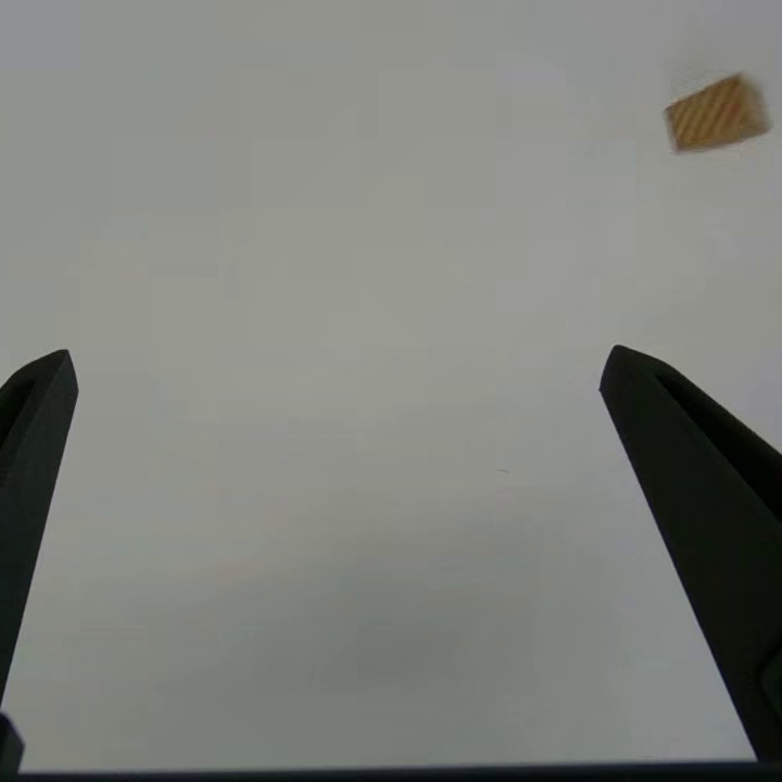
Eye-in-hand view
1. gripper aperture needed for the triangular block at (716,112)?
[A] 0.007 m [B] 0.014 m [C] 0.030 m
[C]
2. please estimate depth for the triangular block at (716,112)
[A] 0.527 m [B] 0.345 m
[B]
